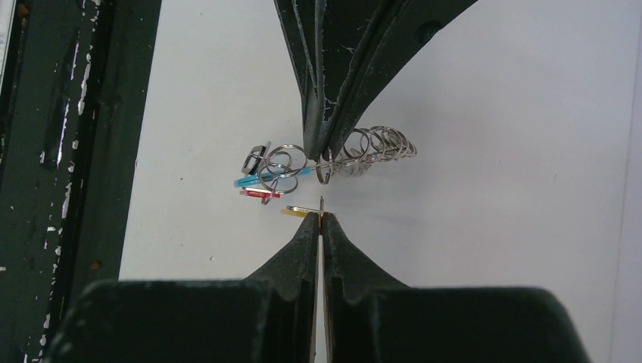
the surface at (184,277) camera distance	27.9 centimeters.
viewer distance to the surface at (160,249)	27.2 centimeters.
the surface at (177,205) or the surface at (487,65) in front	The surface at (177,205).
